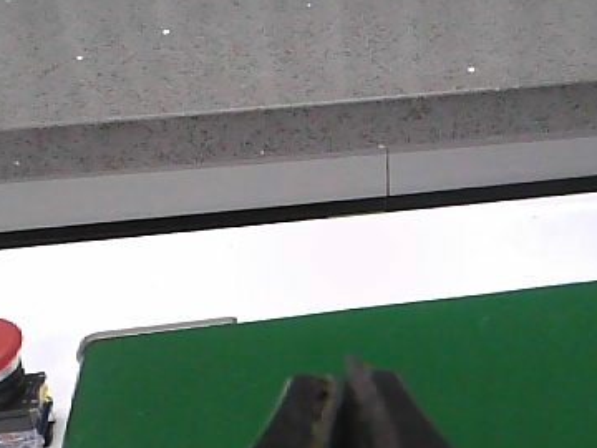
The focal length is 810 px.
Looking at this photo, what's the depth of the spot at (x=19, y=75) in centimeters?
It's 63.0 centimeters away.
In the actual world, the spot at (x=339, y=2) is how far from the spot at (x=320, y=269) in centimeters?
Close to 27.1 centimeters.
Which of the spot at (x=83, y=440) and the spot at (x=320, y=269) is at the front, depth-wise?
I'd say the spot at (x=83, y=440).
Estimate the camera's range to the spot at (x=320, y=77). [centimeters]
Close to 58.9 centimeters.
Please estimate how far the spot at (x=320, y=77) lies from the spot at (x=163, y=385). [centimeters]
Estimated: 28.4 centimeters.
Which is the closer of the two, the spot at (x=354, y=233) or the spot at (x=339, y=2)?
It's the spot at (x=354, y=233).
